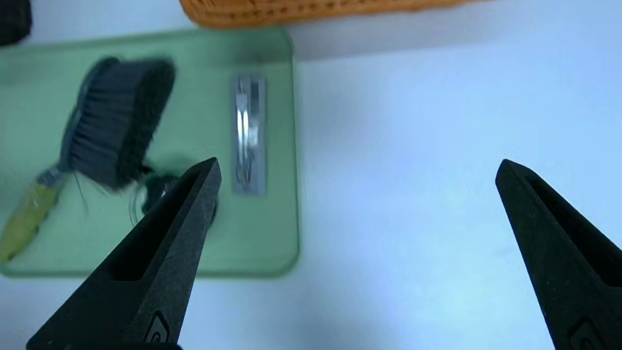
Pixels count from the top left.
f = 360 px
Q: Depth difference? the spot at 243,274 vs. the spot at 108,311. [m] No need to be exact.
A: around 0.33m
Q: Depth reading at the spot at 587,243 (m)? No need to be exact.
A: around 0.08m
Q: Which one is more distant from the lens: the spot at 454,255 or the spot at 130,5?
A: the spot at 130,5
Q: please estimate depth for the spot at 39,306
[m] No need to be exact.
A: around 0.44m
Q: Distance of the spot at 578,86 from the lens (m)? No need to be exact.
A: around 0.34m
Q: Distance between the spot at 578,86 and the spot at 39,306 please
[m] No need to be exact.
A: around 0.64m
